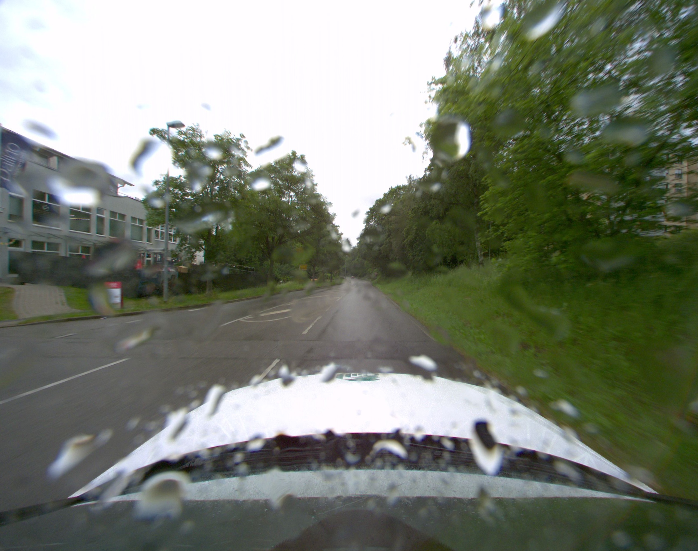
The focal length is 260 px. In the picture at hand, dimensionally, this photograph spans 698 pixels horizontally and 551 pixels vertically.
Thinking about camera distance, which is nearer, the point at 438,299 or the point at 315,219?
the point at 438,299

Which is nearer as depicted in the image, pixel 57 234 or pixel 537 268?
pixel 537 268

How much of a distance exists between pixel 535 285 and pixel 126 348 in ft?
36.7

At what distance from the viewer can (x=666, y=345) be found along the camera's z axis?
4.04m

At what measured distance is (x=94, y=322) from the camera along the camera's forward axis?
28.0ft

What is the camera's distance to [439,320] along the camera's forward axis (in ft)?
26.8

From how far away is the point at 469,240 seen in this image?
18.4 m

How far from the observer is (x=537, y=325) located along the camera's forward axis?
6.50m

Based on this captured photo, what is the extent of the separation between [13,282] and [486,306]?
93.7 feet

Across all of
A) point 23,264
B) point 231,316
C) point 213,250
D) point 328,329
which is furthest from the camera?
point 23,264

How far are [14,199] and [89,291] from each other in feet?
31.4

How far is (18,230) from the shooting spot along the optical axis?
57.9ft

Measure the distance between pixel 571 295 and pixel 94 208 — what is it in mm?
33465

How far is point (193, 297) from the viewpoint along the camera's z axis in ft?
49.8

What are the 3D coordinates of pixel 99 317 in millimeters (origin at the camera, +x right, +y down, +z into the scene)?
(-9073, 1539, 9312)

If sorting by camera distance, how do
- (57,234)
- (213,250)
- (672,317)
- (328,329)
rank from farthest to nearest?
(57,234) > (213,250) > (328,329) > (672,317)

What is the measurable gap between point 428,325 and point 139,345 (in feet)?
23.8

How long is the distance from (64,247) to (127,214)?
24.0 ft

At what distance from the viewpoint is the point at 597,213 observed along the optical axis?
754 centimetres

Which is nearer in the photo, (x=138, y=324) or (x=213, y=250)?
(x=138, y=324)

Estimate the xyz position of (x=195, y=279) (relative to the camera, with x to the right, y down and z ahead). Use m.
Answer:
(-12.84, 0.44, 21.23)

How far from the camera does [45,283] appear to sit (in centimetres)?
1569

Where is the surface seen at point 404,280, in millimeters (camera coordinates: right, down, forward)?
(6558, 863, 34035)
